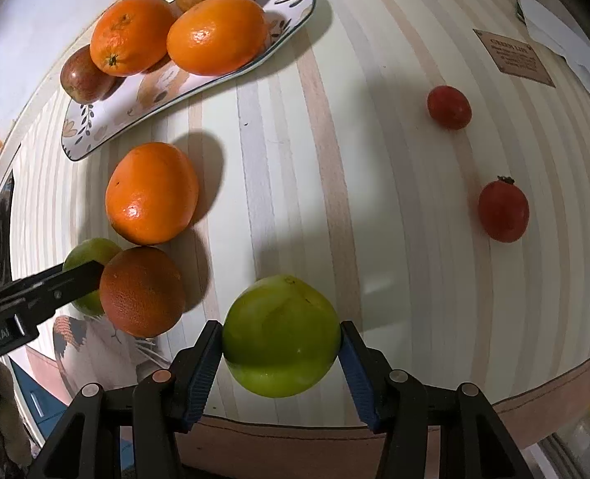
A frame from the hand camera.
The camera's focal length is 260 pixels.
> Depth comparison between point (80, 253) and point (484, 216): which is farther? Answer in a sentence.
For point (80, 253) versus point (484, 216), the deeper object is point (80, 253).
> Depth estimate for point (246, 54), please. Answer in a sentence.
The distance from the camera to point (246, 54) is 115 mm.
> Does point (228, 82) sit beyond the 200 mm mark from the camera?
no
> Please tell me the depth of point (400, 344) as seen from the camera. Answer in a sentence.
Point (400, 344) has a depth from the camera of 123 mm.
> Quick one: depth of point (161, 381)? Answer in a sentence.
The camera is separated from point (161, 381) by 62 mm.
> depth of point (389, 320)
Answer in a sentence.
The z-distance from the camera to point (389, 320) is 125 mm.
